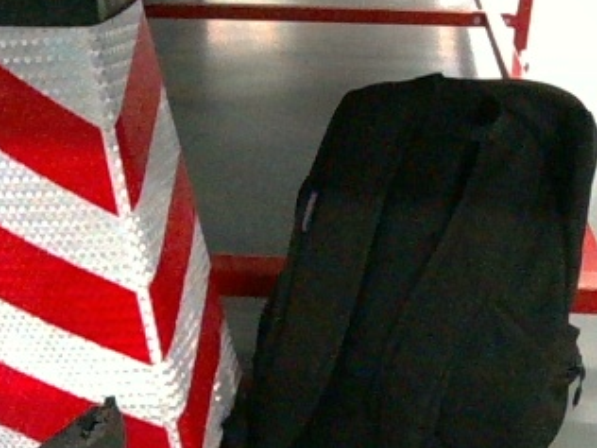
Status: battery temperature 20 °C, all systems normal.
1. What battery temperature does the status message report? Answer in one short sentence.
The battery temperature is reported as 20 °C.
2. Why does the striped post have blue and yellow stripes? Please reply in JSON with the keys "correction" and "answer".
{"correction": "The stripes are red and white, not blue and yellow.", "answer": "Bold stripes like these are usually meant to make an object easy to notice."}
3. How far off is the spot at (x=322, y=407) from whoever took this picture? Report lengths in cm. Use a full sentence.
The photo places the spot at (x=322, y=407) at a depth of 71.8 cm.
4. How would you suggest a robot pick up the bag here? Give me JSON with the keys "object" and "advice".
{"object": "backpack", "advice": "Grip it firmly by a strap or the top, lift slowly because the weight inside is unknown, and keep loose straps from snagging on the frame."}
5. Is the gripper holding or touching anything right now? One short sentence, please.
I can't see the gripper clearly holding anything in this view.
